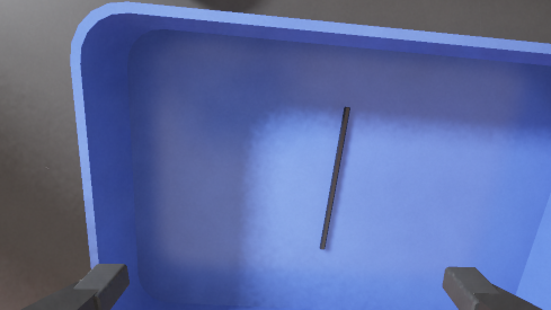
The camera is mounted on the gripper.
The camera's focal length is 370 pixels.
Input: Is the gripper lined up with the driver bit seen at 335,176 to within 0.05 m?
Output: yes
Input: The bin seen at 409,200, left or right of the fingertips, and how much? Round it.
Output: right by 7 cm
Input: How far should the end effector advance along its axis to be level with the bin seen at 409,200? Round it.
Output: approx. 11 cm
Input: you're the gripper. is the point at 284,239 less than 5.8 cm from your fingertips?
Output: no
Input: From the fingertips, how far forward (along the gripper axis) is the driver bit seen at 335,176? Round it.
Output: approx. 11 cm
